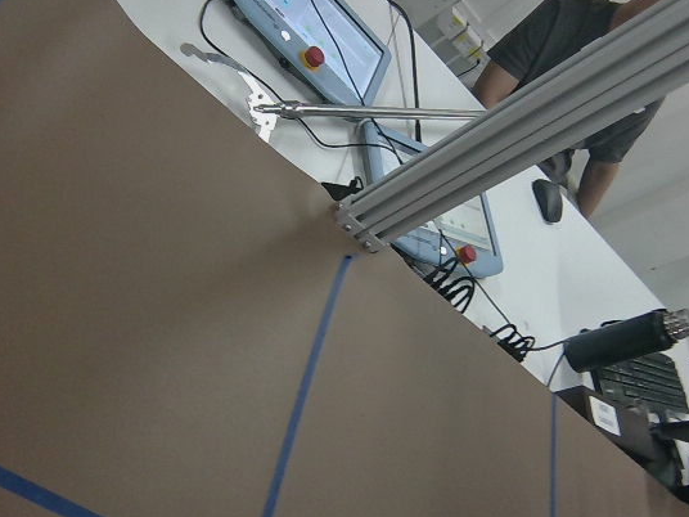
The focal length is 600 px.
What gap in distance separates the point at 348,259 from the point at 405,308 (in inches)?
3.80

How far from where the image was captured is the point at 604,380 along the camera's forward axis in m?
1.179

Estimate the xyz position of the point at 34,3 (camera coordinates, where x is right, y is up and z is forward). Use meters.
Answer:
(-0.267, 0.220, 0.513)

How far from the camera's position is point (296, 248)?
618 millimetres

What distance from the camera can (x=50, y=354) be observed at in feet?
1.371

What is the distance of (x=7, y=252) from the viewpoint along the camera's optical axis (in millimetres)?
423

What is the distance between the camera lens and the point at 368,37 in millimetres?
1031

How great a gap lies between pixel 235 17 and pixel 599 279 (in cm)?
100.8

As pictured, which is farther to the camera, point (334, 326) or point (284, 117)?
point (284, 117)

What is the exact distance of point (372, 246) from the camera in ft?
2.238

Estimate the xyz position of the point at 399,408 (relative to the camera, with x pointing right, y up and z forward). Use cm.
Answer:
(5.8, -15.8, 63.3)

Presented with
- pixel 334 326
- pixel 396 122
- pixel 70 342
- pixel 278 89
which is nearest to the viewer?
pixel 70 342

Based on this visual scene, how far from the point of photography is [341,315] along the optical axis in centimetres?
62.7

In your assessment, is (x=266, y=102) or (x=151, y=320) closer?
(x=151, y=320)

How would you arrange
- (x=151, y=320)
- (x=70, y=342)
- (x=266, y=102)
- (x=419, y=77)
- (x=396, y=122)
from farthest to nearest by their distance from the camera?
1. (x=419, y=77)
2. (x=396, y=122)
3. (x=266, y=102)
4. (x=151, y=320)
5. (x=70, y=342)

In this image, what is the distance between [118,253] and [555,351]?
88.7cm

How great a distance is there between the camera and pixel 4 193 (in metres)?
0.437

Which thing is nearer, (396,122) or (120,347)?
(120,347)

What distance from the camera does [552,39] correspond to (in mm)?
1436

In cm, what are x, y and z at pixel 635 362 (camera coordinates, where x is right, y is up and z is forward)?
(63.7, -22.7, 130.7)

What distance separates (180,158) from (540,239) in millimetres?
908

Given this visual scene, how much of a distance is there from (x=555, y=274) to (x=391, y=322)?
2.297 feet

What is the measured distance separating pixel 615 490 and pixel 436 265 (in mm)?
416
